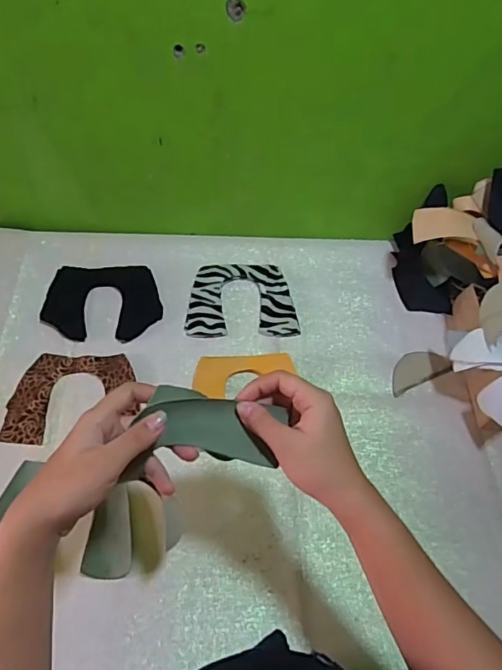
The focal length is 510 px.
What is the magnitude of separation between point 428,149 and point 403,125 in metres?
0.057

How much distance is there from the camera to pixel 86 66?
58.4 cm

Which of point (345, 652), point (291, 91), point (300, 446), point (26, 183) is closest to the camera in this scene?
point (300, 446)

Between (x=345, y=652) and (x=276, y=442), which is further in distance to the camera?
(x=345, y=652)

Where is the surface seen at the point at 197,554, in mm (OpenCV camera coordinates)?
(-59, 241, 561)

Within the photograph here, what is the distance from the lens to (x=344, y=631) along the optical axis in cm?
53.6

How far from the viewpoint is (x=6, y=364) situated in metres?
0.659

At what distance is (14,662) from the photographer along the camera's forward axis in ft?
1.021

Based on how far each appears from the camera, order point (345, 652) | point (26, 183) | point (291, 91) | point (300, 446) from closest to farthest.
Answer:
point (300, 446)
point (345, 652)
point (291, 91)
point (26, 183)

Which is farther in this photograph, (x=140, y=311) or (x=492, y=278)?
(x=140, y=311)

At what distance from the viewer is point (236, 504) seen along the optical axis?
588 mm

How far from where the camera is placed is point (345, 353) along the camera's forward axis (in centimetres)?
71.4

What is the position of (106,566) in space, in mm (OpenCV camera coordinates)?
(-154, 246, 545)

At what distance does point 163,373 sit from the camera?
675 mm

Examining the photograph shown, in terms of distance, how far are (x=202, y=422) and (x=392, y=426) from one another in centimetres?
34.7

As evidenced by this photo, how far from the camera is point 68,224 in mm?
786

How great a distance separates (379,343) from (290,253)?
0.200 meters

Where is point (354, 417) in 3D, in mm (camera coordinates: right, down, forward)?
(135, 107, 663)

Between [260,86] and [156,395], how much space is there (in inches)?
16.48

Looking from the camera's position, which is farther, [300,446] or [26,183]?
[26,183]

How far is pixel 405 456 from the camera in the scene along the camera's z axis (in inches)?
25.16

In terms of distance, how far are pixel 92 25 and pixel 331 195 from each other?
0.380 metres

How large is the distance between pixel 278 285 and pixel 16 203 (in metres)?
0.405
